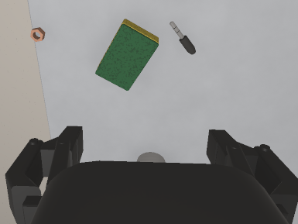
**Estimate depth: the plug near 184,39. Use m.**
approx. 0.395 m

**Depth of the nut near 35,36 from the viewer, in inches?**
approx. 16.1 in

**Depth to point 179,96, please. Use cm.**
approx. 46.8 cm

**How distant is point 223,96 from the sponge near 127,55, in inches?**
approx. 7.0 in

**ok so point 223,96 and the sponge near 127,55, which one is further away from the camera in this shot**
point 223,96

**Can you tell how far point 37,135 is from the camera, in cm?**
approx. 143.1 cm

